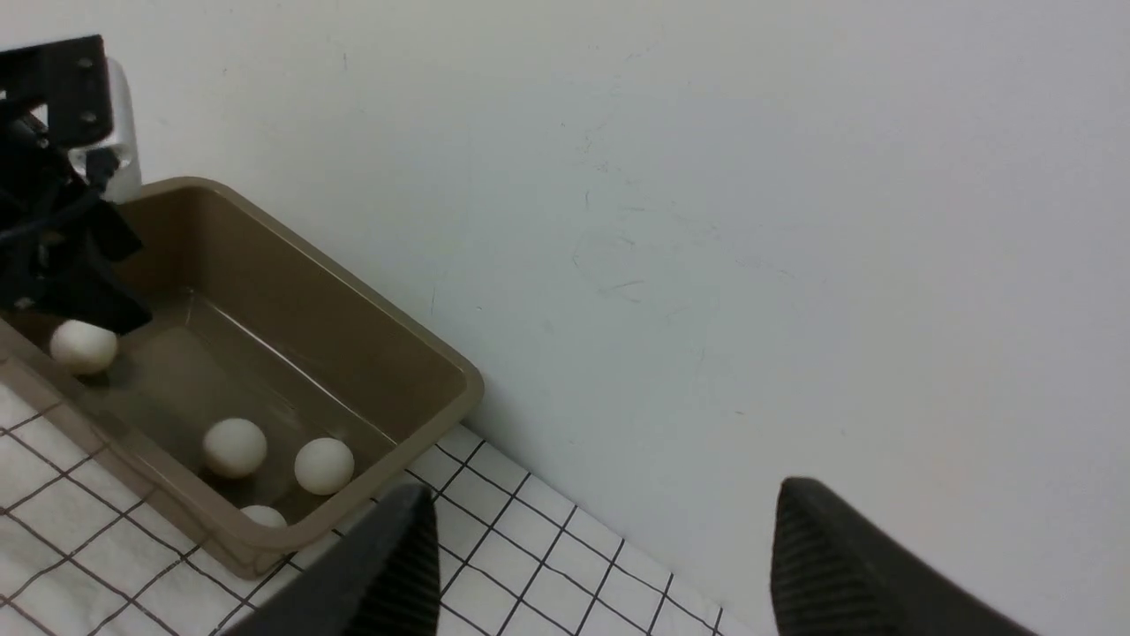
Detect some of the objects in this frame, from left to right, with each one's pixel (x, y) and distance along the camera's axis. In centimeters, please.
- white ball: [234, 448], 54.2 cm
- brown plastic bin: [252, 321], 67.1 cm
- white ball: [265, 516], 50.7 cm
- white ball: [323, 466], 55.1 cm

